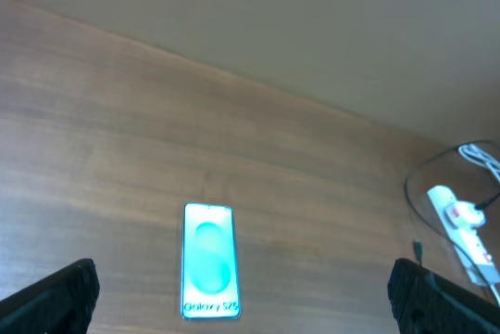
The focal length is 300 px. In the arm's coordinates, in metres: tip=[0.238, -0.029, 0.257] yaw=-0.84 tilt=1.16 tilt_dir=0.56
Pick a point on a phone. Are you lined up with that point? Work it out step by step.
Phone: pixel (209, 292)
Going straight down, the gripper lands: below the picture
Offset right in the picture: about 0.061 m
Offset up in the picture: about 0.071 m
Picture right, in the arm's axes = (cos(yaw), sin(yaw)) = (cos(-0.84), sin(-0.84)) = (0.667, -0.745)
Picture up, in the arm's axes = (-sin(yaw), cos(yaw)) = (0.745, 0.667)
Move = offset right * picture right + offset up * picture up = 0.061 * (0.667, -0.745) + 0.071 * (0.745, 0.667) = (0.094, 0.002) m
New position = tip + move = (0.238, -0.029) + (0.094, 0.002) = (0.332, -0.027) m
Length of the move = sqrt(0.094^2 + 0.002^2) = 0.094 m
Lined up (within 0.02 m)? 0.094 >= 0.02, so no
